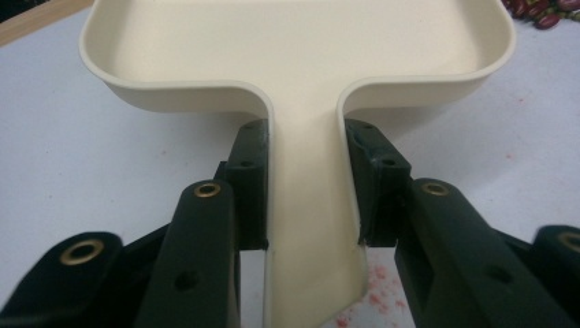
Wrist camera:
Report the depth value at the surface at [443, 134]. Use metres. About 0.159m
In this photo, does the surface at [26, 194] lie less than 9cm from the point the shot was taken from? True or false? False
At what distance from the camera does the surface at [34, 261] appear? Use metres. About 0.163m
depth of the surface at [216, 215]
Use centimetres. About 6.0cm
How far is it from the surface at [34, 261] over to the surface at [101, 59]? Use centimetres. About 12.8cm
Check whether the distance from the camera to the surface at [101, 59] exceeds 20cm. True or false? False
